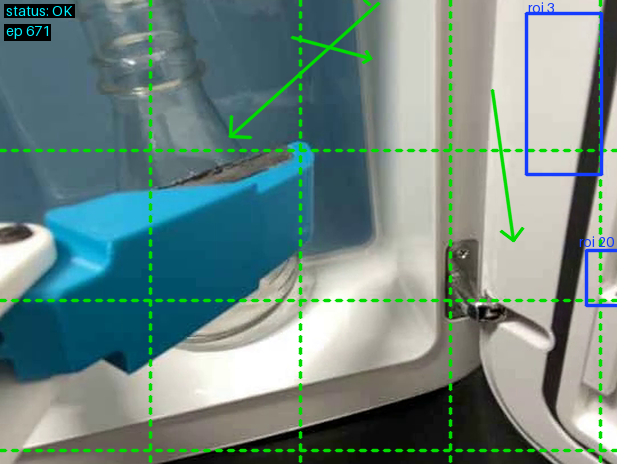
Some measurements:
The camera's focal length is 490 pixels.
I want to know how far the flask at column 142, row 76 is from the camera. 6.8 inches.
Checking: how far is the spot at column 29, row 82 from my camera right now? 12.1 inches.
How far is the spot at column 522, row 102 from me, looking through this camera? 5.1 inches.
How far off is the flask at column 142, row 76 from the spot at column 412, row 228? 4.5 inches.
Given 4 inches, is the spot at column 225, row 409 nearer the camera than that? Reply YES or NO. NO.
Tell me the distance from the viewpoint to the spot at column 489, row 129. 5.7 inches.
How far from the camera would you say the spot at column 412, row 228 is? 7.7 inches.
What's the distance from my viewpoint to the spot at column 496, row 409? 7.8 inches.
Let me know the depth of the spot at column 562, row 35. 4.5 inches.
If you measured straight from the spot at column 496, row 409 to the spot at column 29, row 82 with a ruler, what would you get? 12.3 inches.
